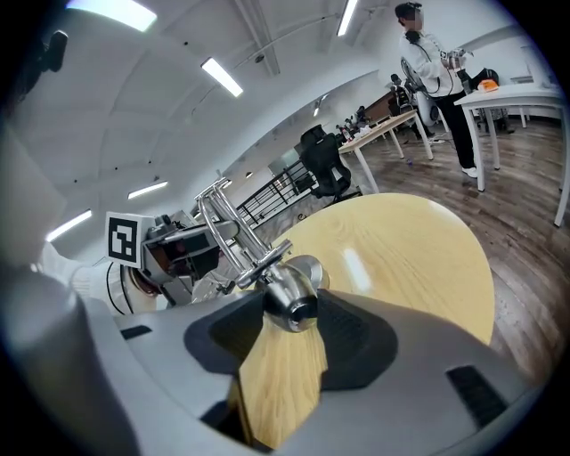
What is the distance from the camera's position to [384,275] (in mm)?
171

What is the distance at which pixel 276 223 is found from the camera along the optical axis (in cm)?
352.8

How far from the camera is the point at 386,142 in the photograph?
126.99 inches

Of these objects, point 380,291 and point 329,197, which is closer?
point 380,291

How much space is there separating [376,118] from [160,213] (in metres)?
8.528

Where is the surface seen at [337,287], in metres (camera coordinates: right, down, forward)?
(0.088, 0.107, 0.210)

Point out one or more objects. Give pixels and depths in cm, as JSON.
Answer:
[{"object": "tabletop", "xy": [401, 250], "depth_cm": 18.0}]

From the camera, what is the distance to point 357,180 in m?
2.446

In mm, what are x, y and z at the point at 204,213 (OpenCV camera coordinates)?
(-113, -15, 170)

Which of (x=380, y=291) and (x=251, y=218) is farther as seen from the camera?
(x=251, y=218)

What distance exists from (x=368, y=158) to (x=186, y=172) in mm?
5746

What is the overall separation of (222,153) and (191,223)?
2.929 meters

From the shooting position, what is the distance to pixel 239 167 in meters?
4.793

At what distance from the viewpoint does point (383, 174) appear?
76.87 inches

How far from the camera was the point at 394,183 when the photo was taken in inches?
60.89

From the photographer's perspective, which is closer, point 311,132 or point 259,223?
point 311,132

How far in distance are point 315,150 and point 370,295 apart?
1526 millimetres

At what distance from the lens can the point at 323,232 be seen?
390mm
